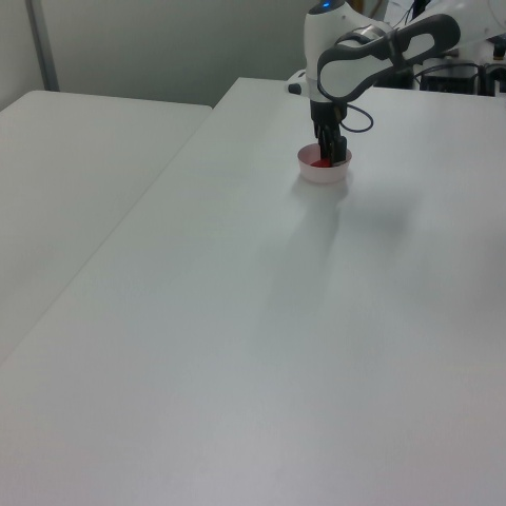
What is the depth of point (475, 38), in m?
1.004
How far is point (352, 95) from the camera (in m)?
1.134
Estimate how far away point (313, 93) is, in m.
1.278
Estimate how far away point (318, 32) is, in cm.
118.8
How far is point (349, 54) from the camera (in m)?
1.095
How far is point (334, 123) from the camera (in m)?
1.313
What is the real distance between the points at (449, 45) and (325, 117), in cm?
33.2
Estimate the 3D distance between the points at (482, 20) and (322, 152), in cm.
49.8
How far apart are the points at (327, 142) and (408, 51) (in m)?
0.335
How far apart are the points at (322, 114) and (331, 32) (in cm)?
17.5
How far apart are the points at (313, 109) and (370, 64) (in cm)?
24.2
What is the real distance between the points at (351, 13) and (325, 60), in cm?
12.2
